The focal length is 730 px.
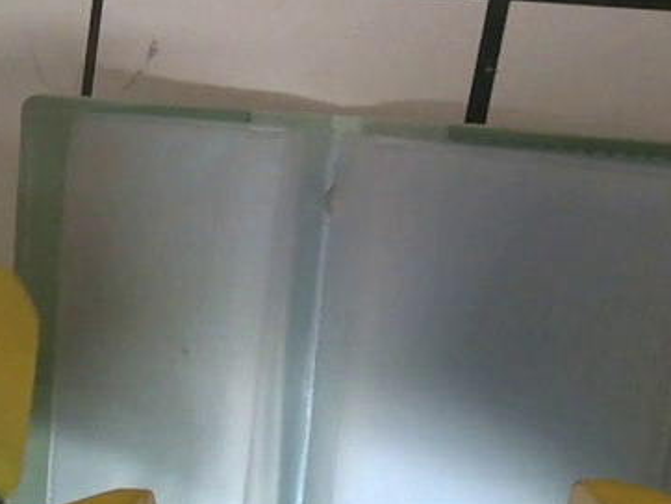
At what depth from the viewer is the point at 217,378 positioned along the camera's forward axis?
0.159 meters

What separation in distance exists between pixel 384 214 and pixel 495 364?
0.111 ft

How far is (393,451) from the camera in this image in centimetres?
13.5

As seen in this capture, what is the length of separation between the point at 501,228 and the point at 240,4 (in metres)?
0.073

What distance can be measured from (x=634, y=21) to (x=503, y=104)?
24mm

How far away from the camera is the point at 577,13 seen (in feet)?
0.383

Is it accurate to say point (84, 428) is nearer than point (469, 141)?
No

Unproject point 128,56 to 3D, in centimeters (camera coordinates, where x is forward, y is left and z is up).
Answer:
(16.9, 4.8, 4.5)

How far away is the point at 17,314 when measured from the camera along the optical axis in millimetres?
134

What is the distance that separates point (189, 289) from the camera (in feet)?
0.532

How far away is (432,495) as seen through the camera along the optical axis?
13.1 cm

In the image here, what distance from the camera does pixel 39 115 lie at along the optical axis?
187 mm

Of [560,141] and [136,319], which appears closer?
[560,141]

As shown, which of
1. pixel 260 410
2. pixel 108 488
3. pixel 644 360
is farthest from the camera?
pixel 108 488

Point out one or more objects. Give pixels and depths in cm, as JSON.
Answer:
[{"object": "open sage-green folding card holder", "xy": [399, 358], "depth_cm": 13.6}]

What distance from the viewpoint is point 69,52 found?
180 mm

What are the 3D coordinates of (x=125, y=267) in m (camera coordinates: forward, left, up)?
(0.173, 0.049, -0.004)

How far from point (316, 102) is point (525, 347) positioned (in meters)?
0.061
